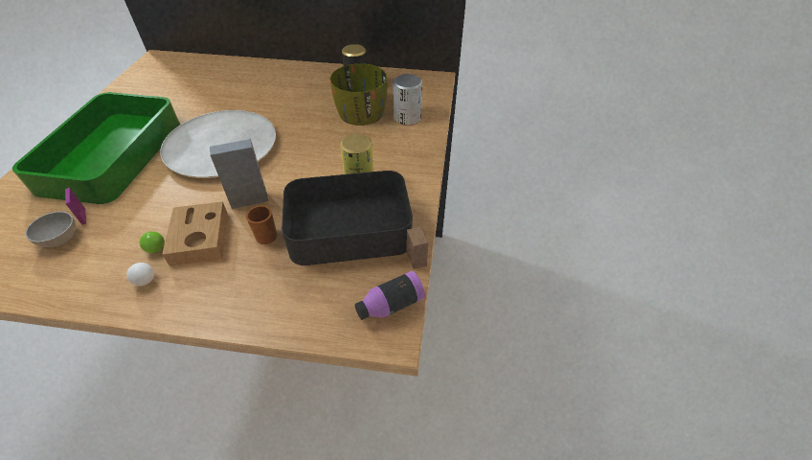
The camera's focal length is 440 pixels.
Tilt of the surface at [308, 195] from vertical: 0°
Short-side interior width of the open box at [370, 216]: 0.17 metres
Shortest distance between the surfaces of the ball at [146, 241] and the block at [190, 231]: 0.01 metres
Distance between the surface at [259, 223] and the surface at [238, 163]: 0.14 metres
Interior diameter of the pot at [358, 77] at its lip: 0.14 metres
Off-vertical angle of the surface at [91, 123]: 0°
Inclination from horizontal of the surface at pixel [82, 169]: 0°
